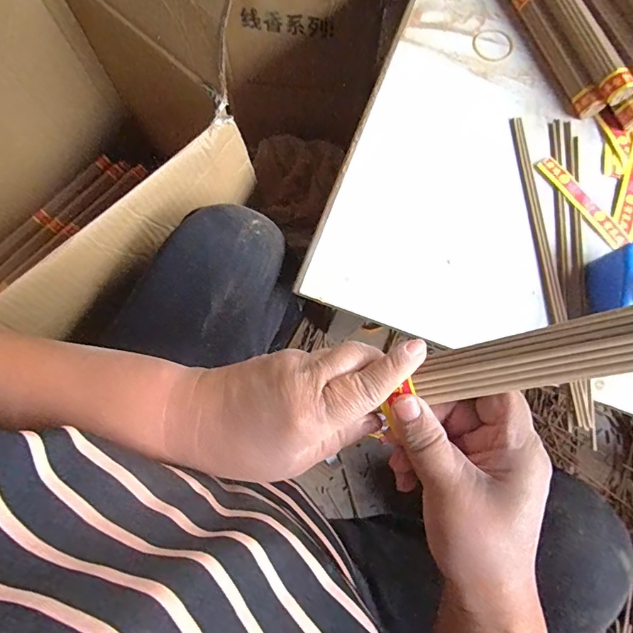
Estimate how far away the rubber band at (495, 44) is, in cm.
48.9
